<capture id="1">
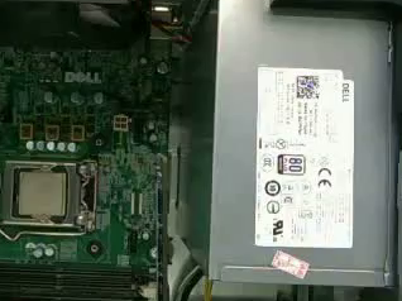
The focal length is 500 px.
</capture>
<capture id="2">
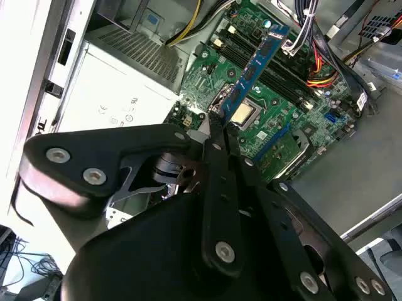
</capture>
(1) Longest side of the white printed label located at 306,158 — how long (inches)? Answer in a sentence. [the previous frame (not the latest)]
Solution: My estimate is 3.1 inches.
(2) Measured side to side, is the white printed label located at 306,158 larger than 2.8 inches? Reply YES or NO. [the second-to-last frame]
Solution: NO
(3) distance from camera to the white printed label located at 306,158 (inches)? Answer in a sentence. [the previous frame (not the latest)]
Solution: It's about 8.6 inches away.
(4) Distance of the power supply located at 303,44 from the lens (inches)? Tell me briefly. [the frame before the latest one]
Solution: Looks like 8.7 inches.
